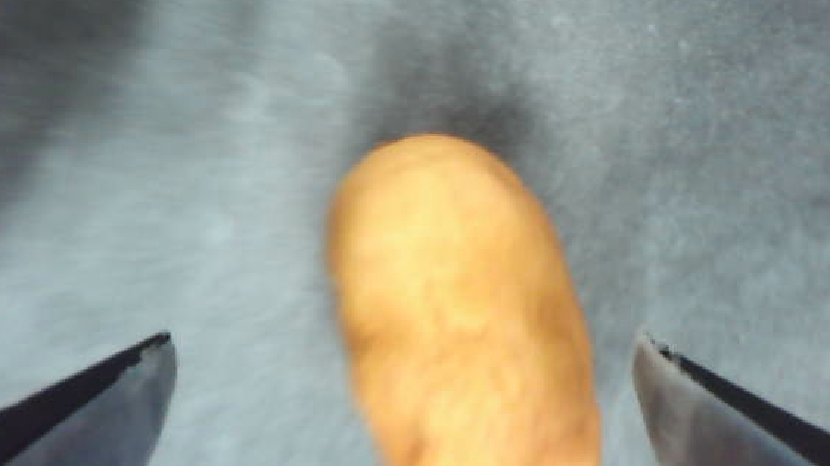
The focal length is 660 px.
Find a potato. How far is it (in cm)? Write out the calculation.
Position in the image: (460, 329)
Edge pixels: (348, 363), (581, 312)
Apparent span = √((581 − 348)² + (363 − 312)²) = 239 px
Real span ≈ 5.3 cm
Depth = focal length × real span / apparent span = 660 × 5.3 / 239 = 14.6 cm
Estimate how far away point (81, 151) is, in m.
0.192
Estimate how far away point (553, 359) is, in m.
0.141
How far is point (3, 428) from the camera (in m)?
0.089
